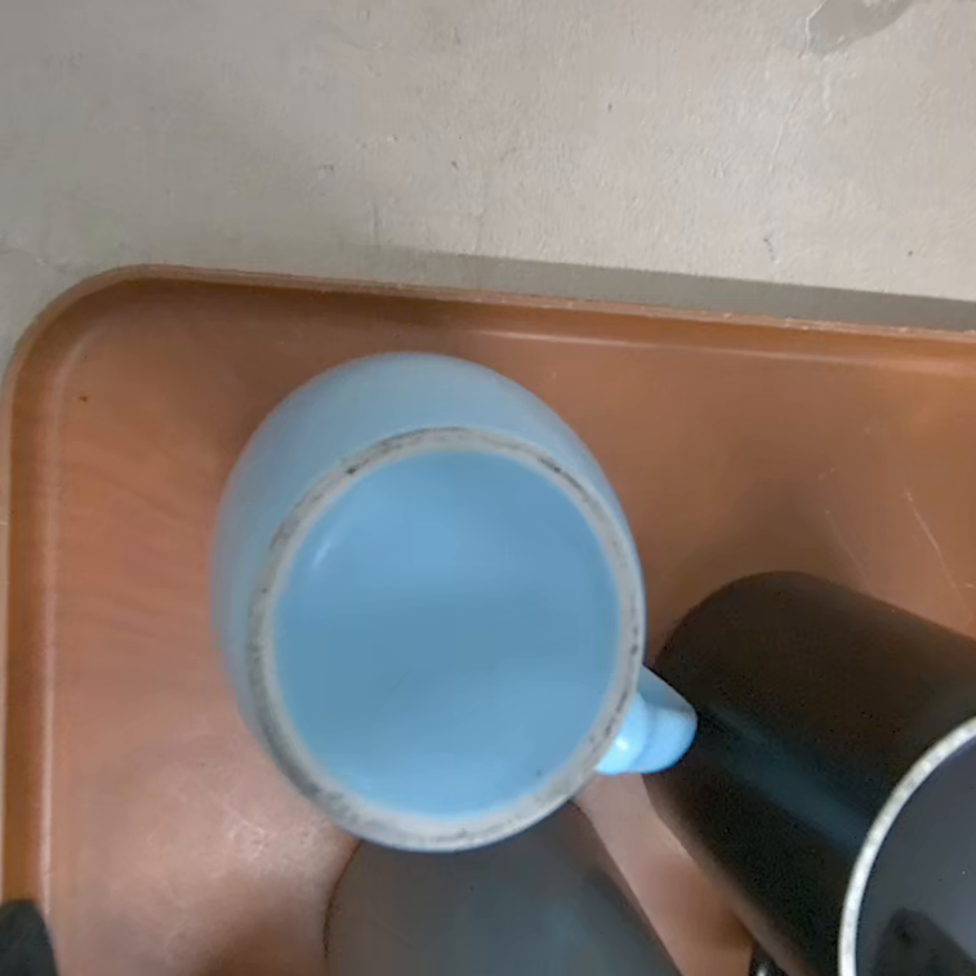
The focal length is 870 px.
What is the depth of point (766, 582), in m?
0.238
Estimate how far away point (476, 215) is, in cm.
22.5
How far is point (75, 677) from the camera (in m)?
0.213
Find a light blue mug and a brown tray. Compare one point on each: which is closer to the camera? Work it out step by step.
Light blue mug: pixel (428, 610), depth ≈ 12.3 cm
Brown tray: pixel (892, 459), depth ≈ 24.8 cm
Depths: 12.3 < 24.8
Closer: light blue mug
